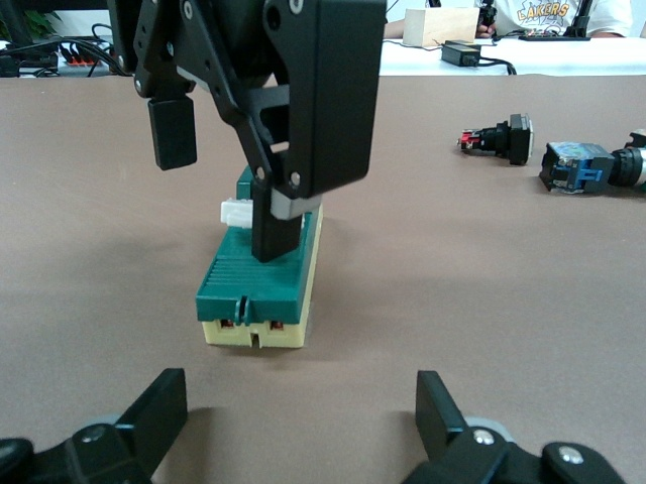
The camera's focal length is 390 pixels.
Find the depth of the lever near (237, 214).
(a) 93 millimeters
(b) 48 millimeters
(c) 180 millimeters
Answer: (c)
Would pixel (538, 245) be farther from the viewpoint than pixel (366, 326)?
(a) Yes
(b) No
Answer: (a)
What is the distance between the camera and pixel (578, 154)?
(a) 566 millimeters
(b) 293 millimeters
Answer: (b)
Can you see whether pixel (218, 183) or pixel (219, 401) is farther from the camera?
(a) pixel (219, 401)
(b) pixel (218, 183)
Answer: (b)
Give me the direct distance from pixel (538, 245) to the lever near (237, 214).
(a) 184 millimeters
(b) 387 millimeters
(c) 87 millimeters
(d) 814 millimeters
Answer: (a)
